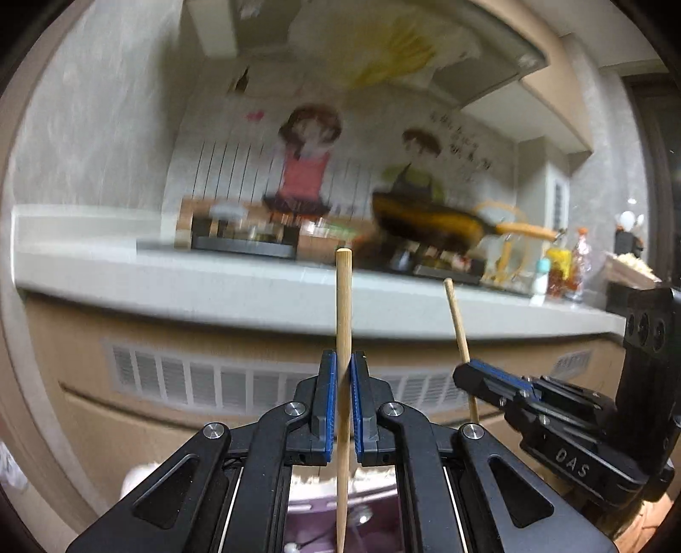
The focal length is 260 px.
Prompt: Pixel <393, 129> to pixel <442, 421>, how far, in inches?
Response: Just about 35.0 in.

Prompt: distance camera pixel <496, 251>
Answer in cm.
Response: I'd say 95.6 cm.

